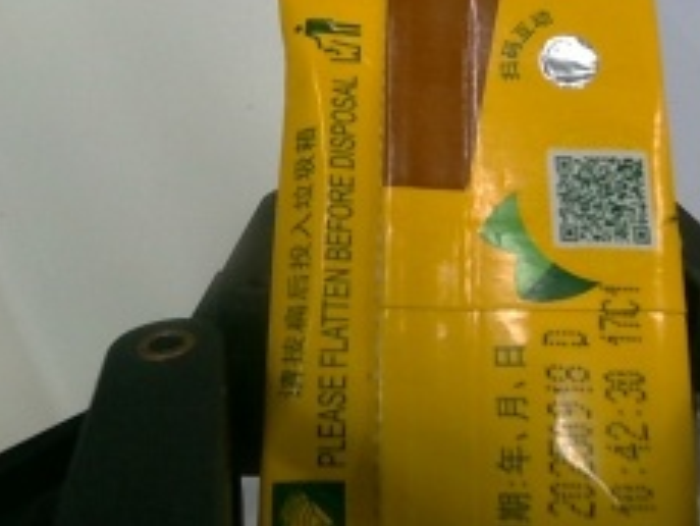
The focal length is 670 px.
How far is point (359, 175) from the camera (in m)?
0.078
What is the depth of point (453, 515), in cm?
6.8
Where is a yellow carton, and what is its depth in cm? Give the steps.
Pixel: (481, 438)
Edge pixels: (276, 276), (680, 276)
Apparent size = 680 - 276 = 404 px
Physical size: about 4.5 cm
Depth = focal length * physical size / apparent size = 670 * 4.5 / 404 = 7.5 cm
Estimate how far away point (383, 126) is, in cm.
7.9
